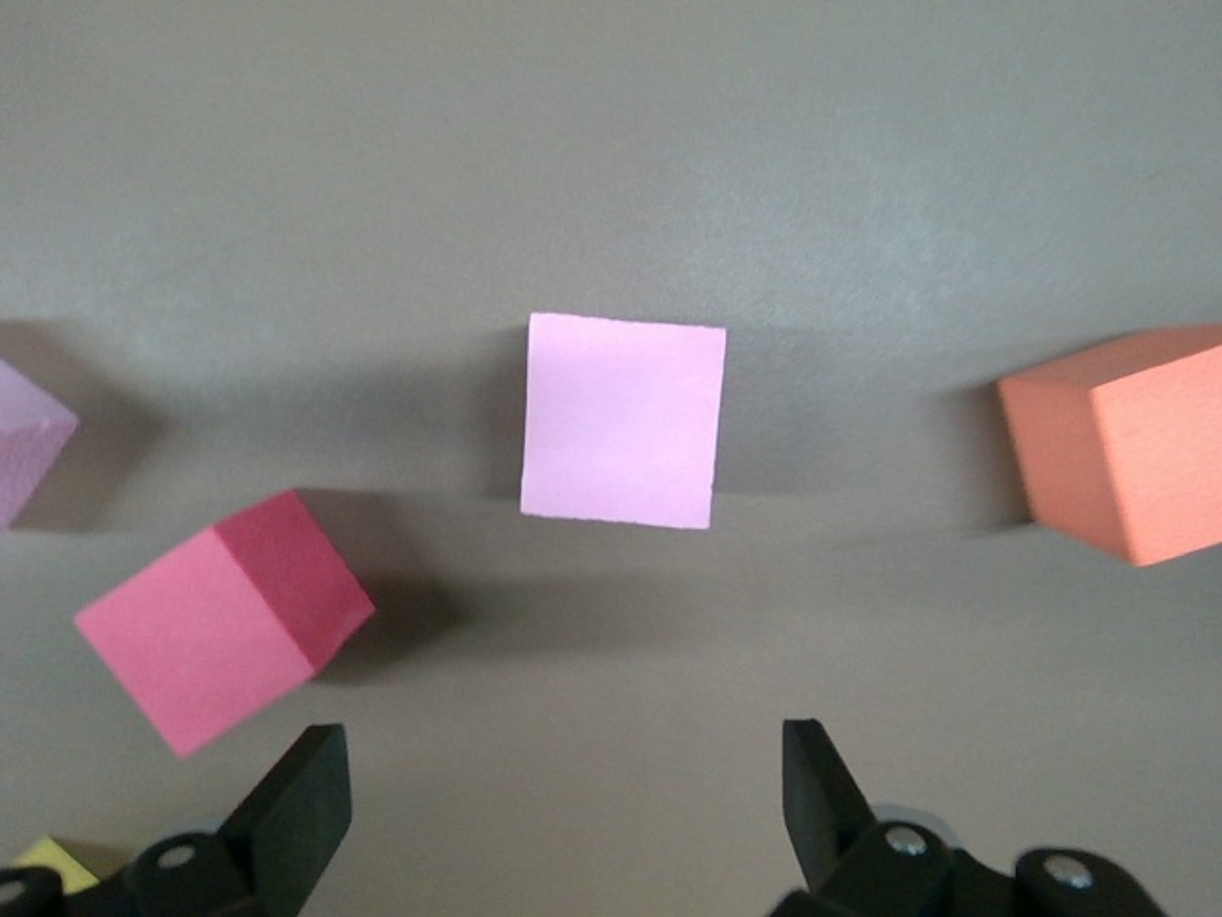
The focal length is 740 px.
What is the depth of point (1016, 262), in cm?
27.2
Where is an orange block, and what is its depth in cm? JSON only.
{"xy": [1117, 442], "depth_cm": 22.1}
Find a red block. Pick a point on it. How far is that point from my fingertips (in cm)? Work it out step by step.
Where the fingertips would meet: pixel (566, 730), depth ≈ 16.4 cm
Red block: pixel (220, 618), depth ≈ 24.0 cm
Ahead = object depth - fingertip depth = 24.0 - 16.4 = 7.6 cm
Right of the fingertips ≈ -11.8 cm
Down from the fingertips ≈ -0.9 cm
Total distance = sqrt(ahead^2 + right^2 + down^2) = sqrt(7.6^2 + (-11.8)^2 + (-0.9)^2) = 14.1 cm
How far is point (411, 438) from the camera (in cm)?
28.9
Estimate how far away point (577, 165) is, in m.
0.27
